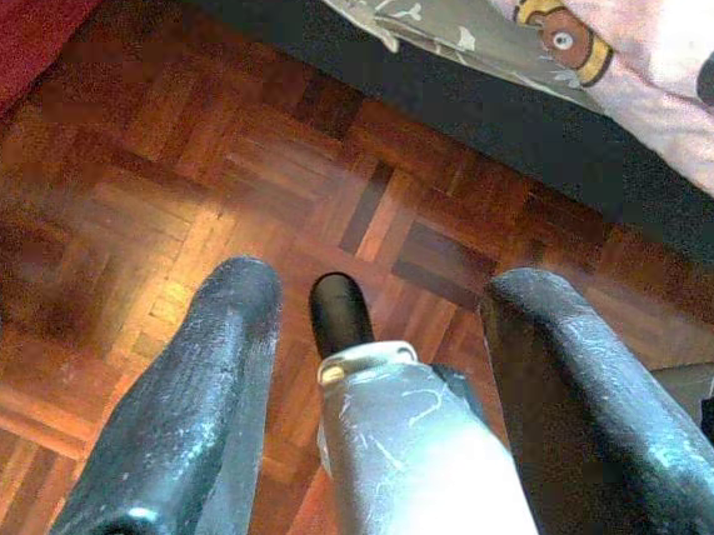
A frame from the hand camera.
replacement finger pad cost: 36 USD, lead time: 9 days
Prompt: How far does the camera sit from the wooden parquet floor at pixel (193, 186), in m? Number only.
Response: 0.652

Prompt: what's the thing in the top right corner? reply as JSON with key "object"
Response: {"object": "pale pink fabric with a printed cartoon-like design"}

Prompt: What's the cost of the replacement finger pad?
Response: 36 USD

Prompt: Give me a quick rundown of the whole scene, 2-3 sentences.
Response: The camera looks down past two dark gripper fingers, with a silver-grey part with a black tip between them. Below is a reddish-brown parquet floor with light glinting off it. Patterned fabric hangs in at the top right, and there's a bit of red at the top left corner.

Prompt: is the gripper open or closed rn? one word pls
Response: Open

